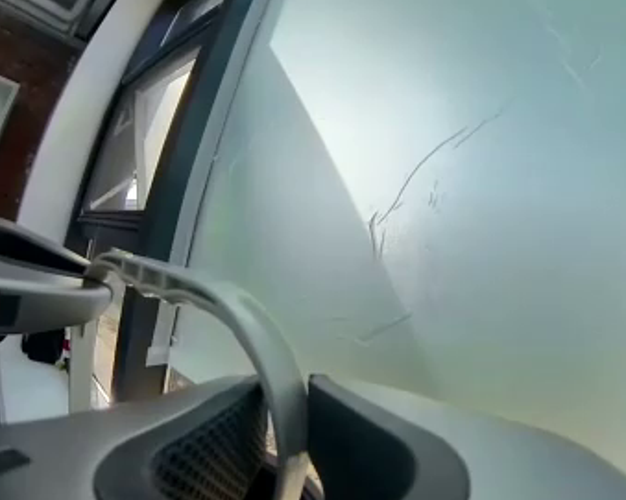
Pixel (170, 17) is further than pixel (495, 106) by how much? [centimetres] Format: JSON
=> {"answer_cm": 90.3}
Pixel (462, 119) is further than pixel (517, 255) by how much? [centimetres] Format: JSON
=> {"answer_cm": 6.6}
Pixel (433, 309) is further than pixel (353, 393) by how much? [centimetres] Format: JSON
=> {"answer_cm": 28.4}
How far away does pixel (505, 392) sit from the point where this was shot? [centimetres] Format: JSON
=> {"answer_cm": 29.9}
